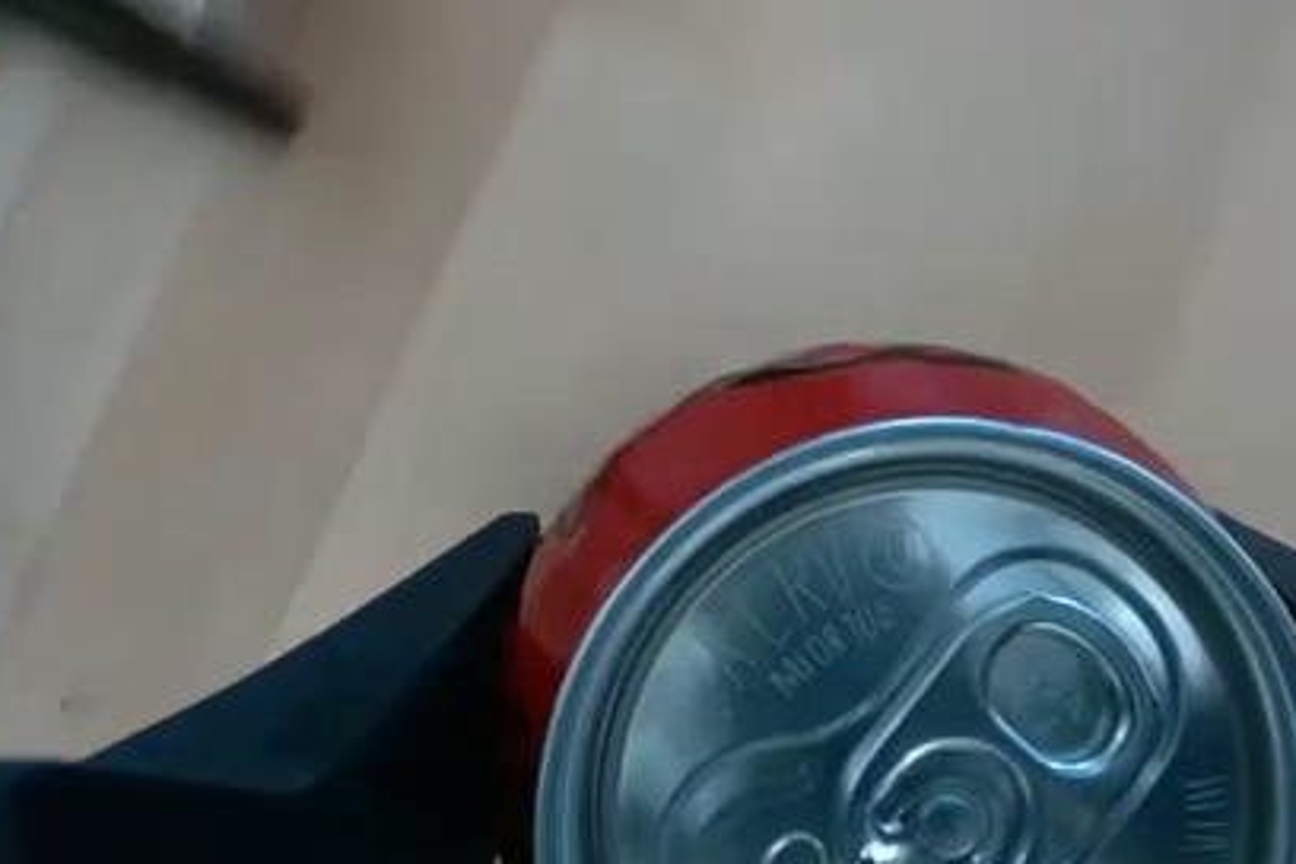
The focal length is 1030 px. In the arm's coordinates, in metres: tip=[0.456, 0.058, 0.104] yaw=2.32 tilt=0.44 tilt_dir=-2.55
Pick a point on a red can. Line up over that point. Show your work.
Red can: at (795, 414)
Going straight down, the gripper lands at: (825, 558)
Error right in the image ~ -0.007 m
Error up in the image ~ 0.013 m
Image right, in the arm's axes = (cos(yaw), sin(yaw)) = (cos(2.32), sin(2.32)) = (-0.681, 0.732)
Image up, in the arm's axes = (-sin(yaw), cos(yaw)) = (-0.732, -0.681)
Move = error right * image right + error up * image up = -0.007 * (-0.681, 0.732) + 0.013 * (-0.732, -0.681) = (-0.005, -0.014) m
Target = tip + move = (0.456, 0.058) + (-0.005, -0.014) = (0.451, 0.044) m
Distance to move = sqrt((-0.005)**2 + (-0.014)**2) = 0.015 m
Lined up to begin with (within 0.02 m)? 0.015 < 0.02, so yes
